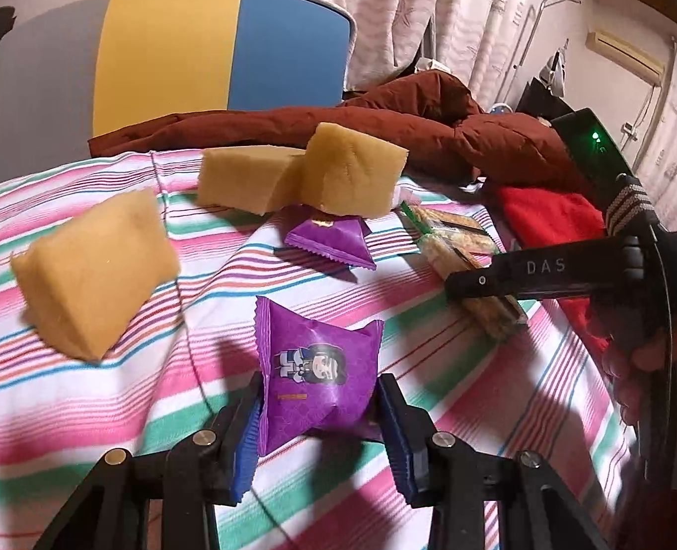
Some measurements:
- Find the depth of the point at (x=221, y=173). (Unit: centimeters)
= 19.3
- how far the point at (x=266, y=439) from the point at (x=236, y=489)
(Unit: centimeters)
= 3.6
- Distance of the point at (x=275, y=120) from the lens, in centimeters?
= 30.5
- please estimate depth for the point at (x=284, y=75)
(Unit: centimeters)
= 75.0
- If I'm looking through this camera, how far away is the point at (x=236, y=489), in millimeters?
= 59
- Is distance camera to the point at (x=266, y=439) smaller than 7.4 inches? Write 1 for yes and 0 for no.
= 1
